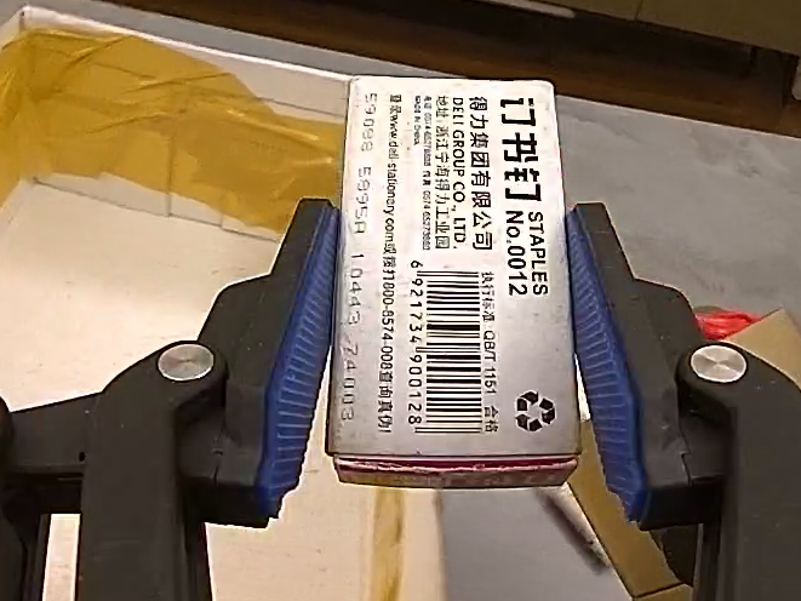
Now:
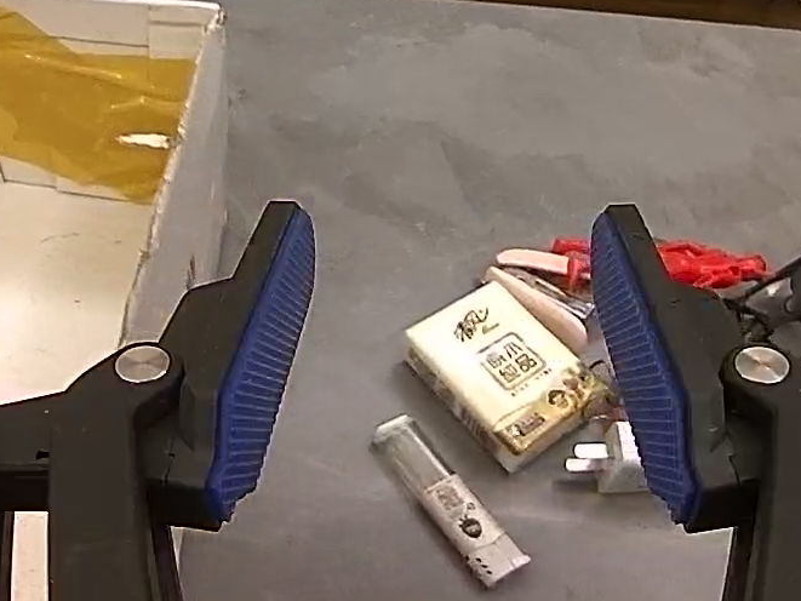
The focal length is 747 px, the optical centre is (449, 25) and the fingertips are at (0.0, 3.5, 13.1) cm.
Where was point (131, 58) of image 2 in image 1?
[327, 124]
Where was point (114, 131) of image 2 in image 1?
[294, 183]
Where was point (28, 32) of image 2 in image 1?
[237, 91]
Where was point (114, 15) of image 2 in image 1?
[312, 85]
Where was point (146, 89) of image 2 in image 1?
[332, 151]
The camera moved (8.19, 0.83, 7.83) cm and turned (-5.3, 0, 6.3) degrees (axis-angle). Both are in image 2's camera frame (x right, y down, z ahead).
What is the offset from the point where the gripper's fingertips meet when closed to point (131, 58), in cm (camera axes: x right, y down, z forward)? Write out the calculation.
Same point in image 1: (327, 124)
Lens distortion: too large to triangulate
Estimated depth: about 31.0 cm
Right of the camera: about -14.1 cm
Down from the camera: about 1.5 cm
Offset = (right, down, depth) - fingertips = (-14.1, 1.5, 31.0) - (0.0, 3.5, 13.1) = (-14.1, -2.0, 17.9) cm
Would closing now pinch that exact spot? no
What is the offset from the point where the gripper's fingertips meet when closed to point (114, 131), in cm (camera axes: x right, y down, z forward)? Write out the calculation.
Same point in image 1: (294, 183)
Lens distortion: too large to triangulate
Estimated depth: about 32.8 cm
Right of the camera: about -15.9 cm
Down from the camera: about 5.0 cm
Offset = (right, down, depth) - fingertips = (-15.9, 5.0, 32.8) - (0.0, 3.5, 13.1) = (-15.9, 1.5, 19.7) cm
Would closing now pinch that exact spot? no
